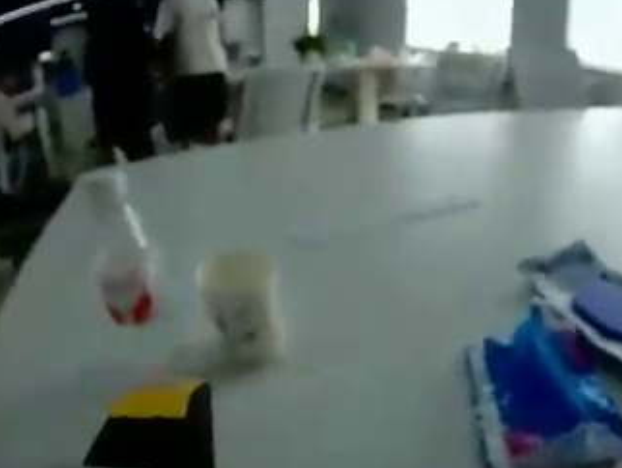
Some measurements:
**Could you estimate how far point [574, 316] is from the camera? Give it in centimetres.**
About 31.2 centimeters.

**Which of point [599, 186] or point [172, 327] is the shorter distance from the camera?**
It looks like point [172, 327] is nearer.

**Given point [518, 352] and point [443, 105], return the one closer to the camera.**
The nearer one is point [518, 352].

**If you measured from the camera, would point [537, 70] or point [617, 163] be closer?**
It looks like point [617, 163] is nearer.

